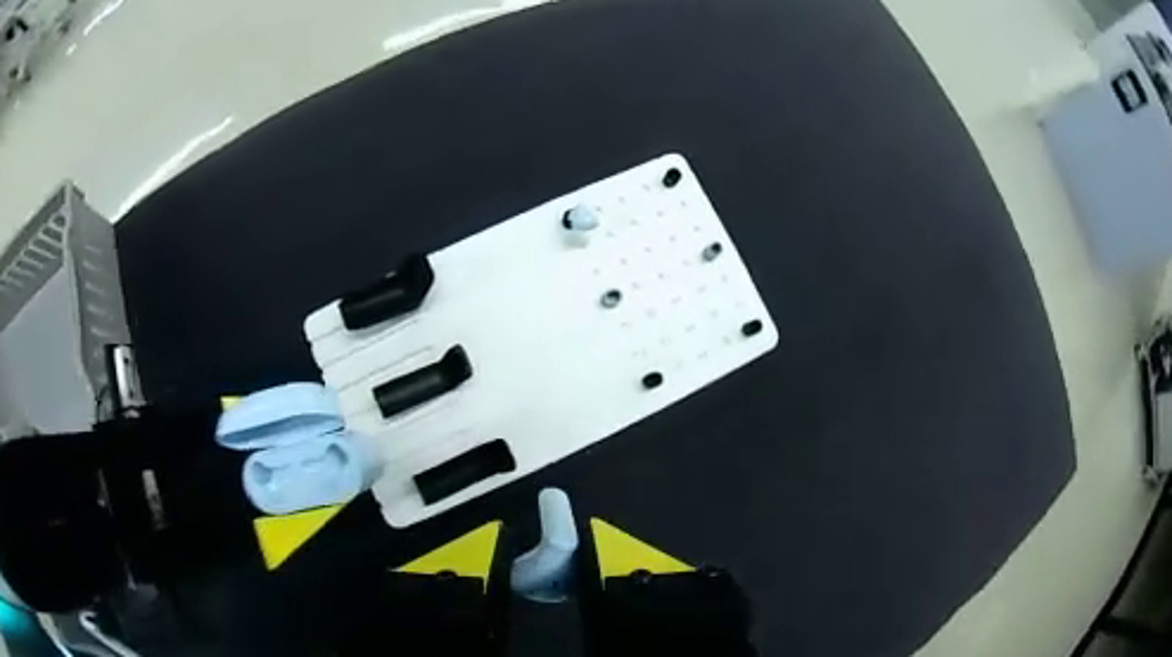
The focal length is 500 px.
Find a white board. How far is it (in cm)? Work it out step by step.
Pixel: (561, 356)
Edge pixels: (490, 230), (591, 444)
Apparent size = √((591 − 490)² + (444 − 230)²) = 237 px
True size ≈ 15.7 cm
Depth = focal length × true size / apparent size = 500 × 15.7 / 237 = 33.1 cm
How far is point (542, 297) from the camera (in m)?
0.327
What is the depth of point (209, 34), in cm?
35.7
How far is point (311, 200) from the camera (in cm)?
33.3
